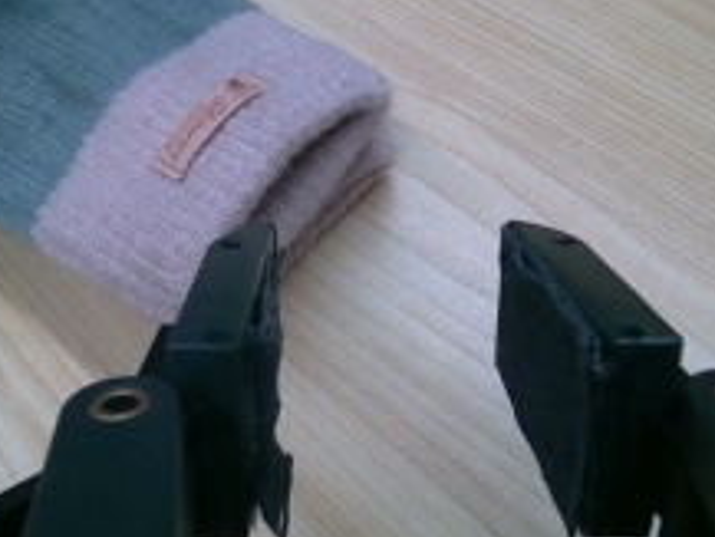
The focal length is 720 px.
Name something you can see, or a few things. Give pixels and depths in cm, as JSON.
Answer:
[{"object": "glove", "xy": [130, 116], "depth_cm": 16.4}]

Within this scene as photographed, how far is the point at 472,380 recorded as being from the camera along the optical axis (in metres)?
0.176

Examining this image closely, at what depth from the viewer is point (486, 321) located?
18.3 centimetres

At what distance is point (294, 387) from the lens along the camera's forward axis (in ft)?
0.575

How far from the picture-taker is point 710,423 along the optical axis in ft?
0.217

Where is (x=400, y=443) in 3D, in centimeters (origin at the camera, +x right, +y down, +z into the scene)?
(1.0, 4.1, 17.0)

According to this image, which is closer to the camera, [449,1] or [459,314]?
[459,314]

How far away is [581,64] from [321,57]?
3.58 inches

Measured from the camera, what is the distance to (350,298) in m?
0.185

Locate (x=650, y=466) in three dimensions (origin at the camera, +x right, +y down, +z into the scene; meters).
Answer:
(0.030, 0.020, 0.075)

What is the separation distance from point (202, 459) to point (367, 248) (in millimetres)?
122

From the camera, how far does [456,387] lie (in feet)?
0.577

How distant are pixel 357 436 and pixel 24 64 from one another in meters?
0.134

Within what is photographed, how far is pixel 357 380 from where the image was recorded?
17.6cm

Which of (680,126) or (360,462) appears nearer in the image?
(360,462)

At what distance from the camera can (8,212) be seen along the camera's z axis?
174 millimetres

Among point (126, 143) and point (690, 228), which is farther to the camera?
point (690, 228)

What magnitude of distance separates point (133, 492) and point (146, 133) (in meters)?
0.120
